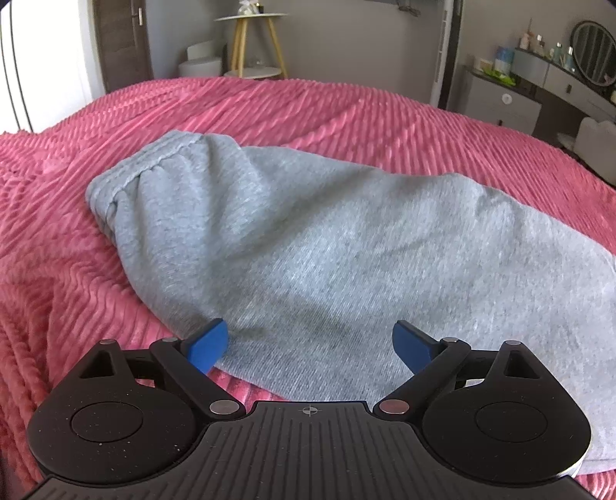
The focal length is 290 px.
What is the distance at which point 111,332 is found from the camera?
18.6 centimetres

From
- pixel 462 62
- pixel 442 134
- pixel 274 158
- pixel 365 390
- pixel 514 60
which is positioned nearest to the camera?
pixel 365 390

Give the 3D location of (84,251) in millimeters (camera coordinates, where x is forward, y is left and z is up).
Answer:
(239, 241, 6)

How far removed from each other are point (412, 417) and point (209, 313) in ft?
0.45

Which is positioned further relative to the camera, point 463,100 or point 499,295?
point 463,100

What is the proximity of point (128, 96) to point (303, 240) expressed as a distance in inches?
27.49

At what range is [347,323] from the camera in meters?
0.17

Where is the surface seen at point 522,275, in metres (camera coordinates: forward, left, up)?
(0.192, -0.176, -0.015)

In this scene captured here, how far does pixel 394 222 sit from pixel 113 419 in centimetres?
22.1

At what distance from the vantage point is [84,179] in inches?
12.78

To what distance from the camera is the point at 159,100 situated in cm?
52.0

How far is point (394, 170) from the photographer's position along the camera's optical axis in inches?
13.39

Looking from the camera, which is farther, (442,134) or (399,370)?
(442,134)

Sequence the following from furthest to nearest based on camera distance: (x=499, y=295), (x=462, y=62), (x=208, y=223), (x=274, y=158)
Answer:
(x=462, y=62), (x=274, y=158), (x=208, y=223), (x=499, y=295)

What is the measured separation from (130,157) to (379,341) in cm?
29.7

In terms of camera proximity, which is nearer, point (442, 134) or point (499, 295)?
point (499, 295)

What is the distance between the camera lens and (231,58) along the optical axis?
65.80 inches

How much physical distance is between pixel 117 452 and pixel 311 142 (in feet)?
1.33

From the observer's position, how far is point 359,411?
60mm

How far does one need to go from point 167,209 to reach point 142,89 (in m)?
0.63

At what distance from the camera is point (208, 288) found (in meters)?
0.18

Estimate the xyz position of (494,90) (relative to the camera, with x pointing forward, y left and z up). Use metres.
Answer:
(1.025, -0.913, 0.824)

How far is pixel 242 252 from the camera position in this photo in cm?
20.6
